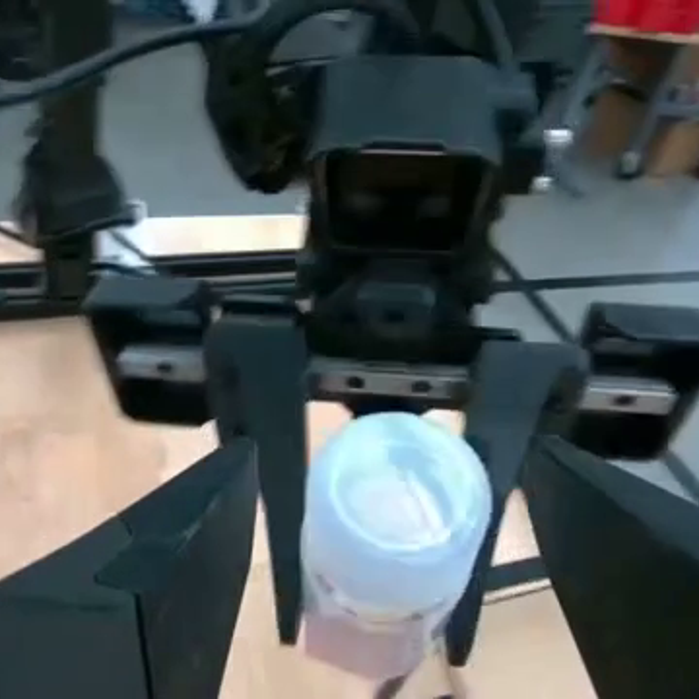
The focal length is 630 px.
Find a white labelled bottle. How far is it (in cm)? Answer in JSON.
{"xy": [397, 498], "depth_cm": 10.4}
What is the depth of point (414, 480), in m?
0.106
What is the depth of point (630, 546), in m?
0.075
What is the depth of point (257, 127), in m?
0.261
